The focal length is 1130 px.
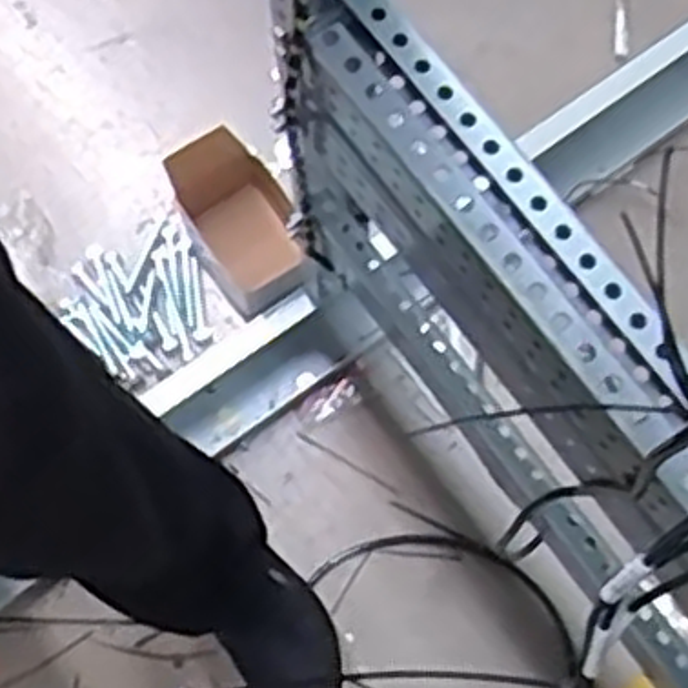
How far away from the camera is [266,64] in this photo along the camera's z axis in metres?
1.26

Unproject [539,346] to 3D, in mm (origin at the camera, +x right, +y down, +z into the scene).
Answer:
(102, 1, 589)

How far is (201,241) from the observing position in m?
1.19

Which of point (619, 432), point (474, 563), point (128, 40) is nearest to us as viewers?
point (619, 432)

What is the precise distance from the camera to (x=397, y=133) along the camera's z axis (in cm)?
60.1

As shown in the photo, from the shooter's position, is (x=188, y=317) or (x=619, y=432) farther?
(x=188, y=317)

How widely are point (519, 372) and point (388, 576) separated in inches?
20.29

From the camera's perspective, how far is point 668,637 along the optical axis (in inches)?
31.21

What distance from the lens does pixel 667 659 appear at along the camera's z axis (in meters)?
0.80

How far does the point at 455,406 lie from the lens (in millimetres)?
879

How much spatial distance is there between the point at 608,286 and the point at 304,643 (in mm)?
604

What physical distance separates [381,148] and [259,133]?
26.20 inches

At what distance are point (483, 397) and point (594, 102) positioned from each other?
1.756 ft

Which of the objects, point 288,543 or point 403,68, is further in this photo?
point 288,543

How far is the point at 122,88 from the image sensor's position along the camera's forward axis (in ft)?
4.10

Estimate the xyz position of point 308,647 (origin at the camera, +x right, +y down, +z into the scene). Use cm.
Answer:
(-3.2, 27.8, 106.6)

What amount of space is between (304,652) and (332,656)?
0.085 feet

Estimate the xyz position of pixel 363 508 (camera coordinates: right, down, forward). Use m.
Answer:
(0.019, 0.162, 1.131)

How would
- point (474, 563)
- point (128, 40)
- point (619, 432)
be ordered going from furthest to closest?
point (128, 40)
point (474, 563)
point (619, 432)

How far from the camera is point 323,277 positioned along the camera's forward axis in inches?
43.16

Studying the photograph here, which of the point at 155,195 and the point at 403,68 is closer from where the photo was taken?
the point at 403,68

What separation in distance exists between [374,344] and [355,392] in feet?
0.17

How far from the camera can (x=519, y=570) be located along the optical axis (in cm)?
109.4
